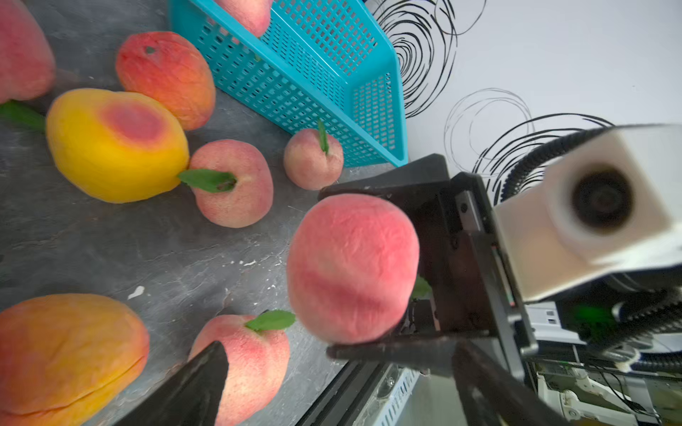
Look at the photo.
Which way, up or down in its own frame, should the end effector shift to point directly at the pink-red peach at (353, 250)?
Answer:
up
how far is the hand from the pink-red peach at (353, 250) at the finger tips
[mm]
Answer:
38mm
